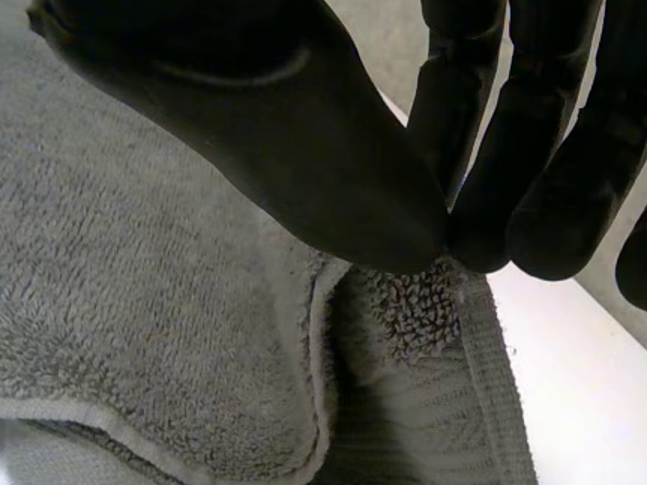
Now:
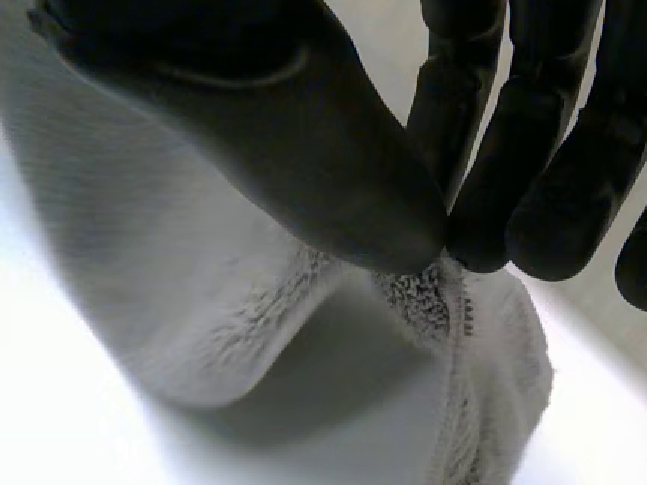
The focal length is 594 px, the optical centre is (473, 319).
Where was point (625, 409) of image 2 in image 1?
out of view
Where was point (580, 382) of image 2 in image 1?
[615, 366]
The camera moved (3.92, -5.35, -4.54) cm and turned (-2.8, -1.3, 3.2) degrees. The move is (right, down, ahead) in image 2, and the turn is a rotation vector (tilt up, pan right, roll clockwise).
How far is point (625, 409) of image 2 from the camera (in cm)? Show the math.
Match in image 1: out of view, so can't triangulate
Estimated depth ≈ 59.8 cm
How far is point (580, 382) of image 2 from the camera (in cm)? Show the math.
Match in image 1: (615, 366)
Lens distortion: small
Corrected for the turn = (615, 366) rotated by (2.8, 1.3, -3.2) degrees = (631, 329)
Parallax in y = 329 - 382 = -53 px
Pixels from centre = 329 - 319 = 10 px
Depth = (focal length · move down - pixels from centre · move ahead) / parallax = (594 · (-5.35) - 10 · (-4.54)) / (-53) = (-3177.9 - (-45.4)) / (-53) = -3132.5 / (-53) = 59.1 cm
